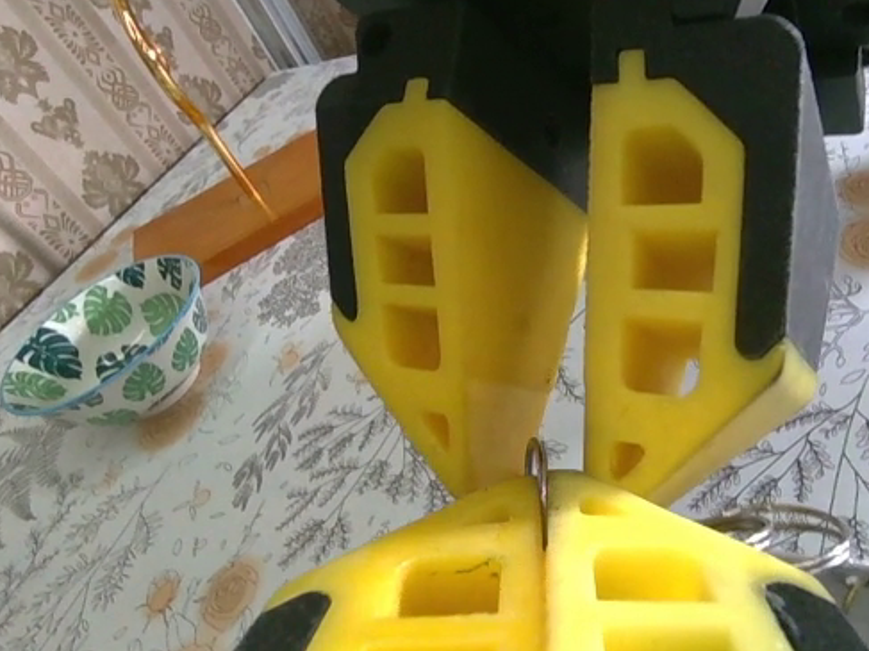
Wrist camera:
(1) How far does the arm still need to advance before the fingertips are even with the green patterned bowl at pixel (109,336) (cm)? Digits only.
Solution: 30.9
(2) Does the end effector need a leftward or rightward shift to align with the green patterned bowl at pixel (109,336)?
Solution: left
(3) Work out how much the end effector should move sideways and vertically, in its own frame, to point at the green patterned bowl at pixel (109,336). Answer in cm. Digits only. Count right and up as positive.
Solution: [-27.8, -17.0]
